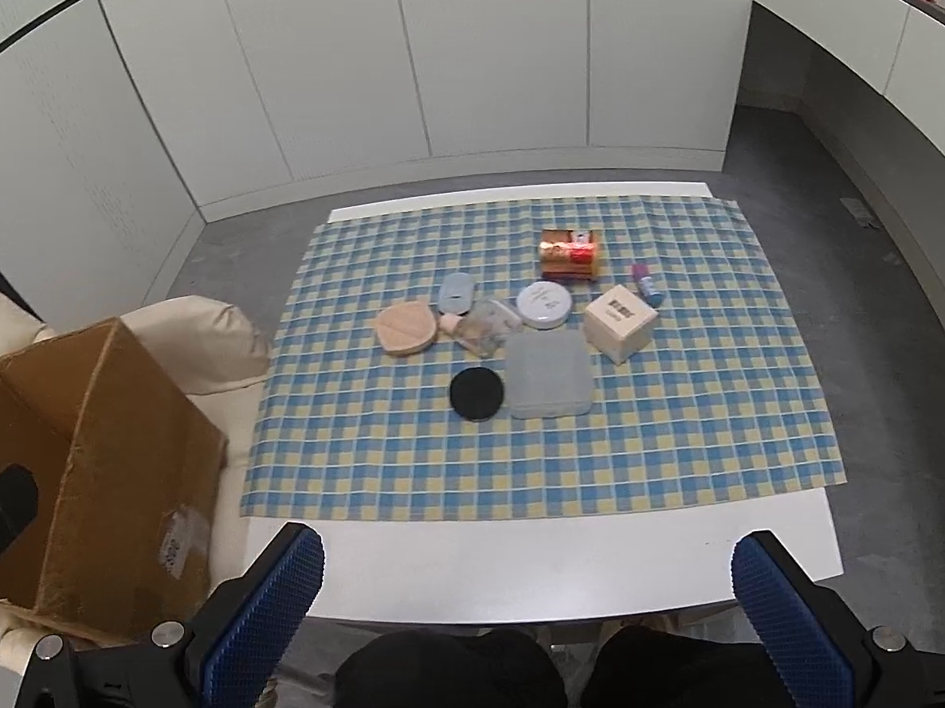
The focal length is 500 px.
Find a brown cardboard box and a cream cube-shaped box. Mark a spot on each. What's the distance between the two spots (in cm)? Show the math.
Brown cardboard box: at (122, 457), depth ≈ 32.4 cm
Cream cube-shaped box: at (617, 320), depth ≈ 45.6 cm
Gap in the image plane ≈ 45.7 cm
Depth gap = 45.6 - 32.4 = 13.2 cm
Straight-line distance = sqrt(gap in the image plane^2 + depth gap^2) = sqrt(45.7^2 + 13.2^2) = 47.6 cm
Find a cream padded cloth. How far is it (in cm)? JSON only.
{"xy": [205, 346], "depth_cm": 50.5}
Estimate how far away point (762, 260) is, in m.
0.55
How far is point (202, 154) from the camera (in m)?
1.22
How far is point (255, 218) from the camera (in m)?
1.43
